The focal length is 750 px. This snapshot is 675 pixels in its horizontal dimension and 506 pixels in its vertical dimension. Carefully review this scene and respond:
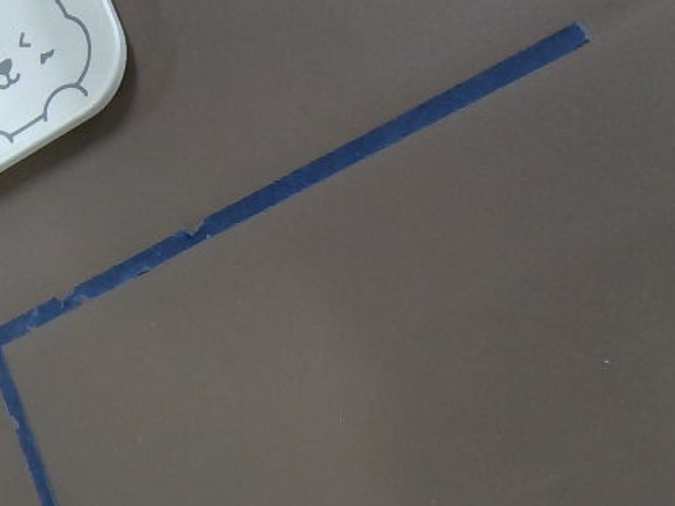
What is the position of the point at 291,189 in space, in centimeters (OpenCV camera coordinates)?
(-2.1, -2.9, 34.3)

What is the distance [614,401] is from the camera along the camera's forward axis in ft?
0.997

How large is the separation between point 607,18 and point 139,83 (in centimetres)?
21.5

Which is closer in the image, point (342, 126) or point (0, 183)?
point (342, 126)

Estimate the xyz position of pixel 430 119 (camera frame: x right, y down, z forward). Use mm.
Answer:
(40, -57, 326)

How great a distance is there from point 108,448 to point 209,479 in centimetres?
5.6

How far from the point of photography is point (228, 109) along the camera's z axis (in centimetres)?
35.3

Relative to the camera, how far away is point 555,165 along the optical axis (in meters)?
0.311

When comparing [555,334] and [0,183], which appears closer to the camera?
[555,334]

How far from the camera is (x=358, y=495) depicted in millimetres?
333

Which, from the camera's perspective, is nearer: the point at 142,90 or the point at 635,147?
the point at 635,147

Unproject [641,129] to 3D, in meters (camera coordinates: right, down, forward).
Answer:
(0.120, -0.049, 0.302)

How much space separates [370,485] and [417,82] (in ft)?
0.583

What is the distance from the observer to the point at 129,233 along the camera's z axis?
367mm

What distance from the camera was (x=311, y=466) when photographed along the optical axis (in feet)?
1.114

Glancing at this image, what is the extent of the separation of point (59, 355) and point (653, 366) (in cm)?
27.7

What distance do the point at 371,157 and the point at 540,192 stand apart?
74 mm

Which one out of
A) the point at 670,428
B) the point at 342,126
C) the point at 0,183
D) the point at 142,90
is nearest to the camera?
the point at 670,428

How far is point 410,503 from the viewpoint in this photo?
1.071 feet

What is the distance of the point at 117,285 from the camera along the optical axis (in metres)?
0.369

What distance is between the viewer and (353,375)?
334 millimetres

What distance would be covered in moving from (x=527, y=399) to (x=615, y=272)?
6.2 cm

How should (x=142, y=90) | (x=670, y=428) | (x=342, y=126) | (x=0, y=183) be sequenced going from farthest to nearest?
(x=0, y=183) > (x=142, y=90) > (x=342, y=126) > (x=670, y=428)
